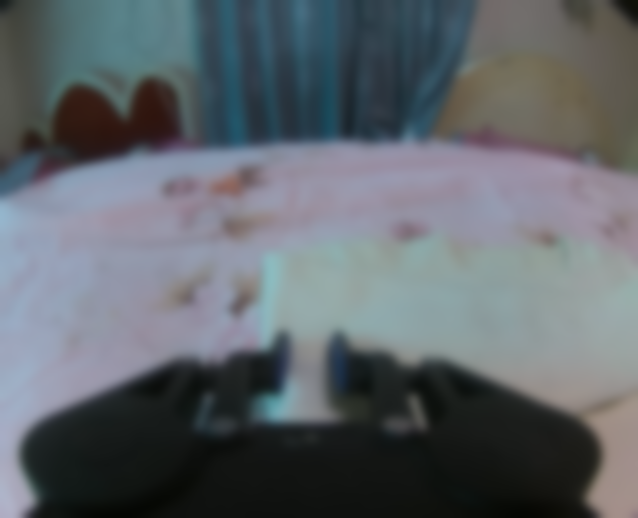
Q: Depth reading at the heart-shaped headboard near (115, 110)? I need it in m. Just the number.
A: 1.205
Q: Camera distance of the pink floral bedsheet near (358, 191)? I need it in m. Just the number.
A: 0.300
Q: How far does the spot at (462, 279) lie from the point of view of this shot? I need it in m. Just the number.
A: 0.207
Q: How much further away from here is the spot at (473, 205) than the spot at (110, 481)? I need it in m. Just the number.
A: 0.255
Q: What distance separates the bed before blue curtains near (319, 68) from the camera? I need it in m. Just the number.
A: 1.167
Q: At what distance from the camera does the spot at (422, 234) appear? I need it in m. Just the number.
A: 0.258
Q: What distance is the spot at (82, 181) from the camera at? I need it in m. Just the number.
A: 0.368
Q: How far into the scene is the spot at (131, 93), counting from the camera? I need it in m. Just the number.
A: 1.166
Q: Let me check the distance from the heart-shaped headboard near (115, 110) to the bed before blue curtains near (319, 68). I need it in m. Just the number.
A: 1.133
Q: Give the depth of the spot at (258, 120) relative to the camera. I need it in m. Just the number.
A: 1.321
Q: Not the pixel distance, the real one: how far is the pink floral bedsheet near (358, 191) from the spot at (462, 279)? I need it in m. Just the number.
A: 0.145
